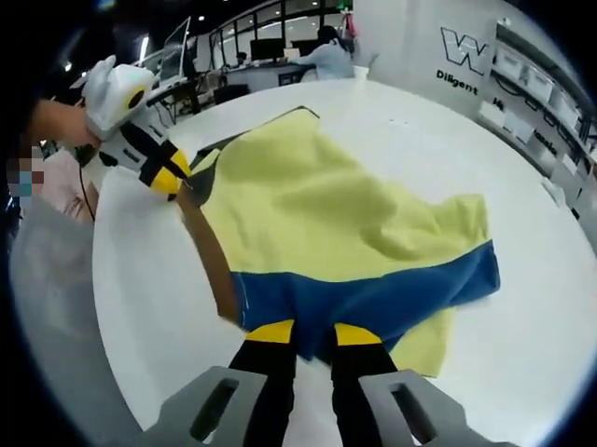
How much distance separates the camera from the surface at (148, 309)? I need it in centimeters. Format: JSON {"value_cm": 12.1}
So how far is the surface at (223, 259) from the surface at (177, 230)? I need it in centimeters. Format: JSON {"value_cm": 8.0}
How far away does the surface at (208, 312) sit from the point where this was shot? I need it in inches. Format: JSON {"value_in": 5.0}
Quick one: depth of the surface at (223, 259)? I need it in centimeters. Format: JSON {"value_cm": 14.6}
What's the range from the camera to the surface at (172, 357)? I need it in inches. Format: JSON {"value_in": 4.0}
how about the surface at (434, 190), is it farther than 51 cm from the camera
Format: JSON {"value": false}
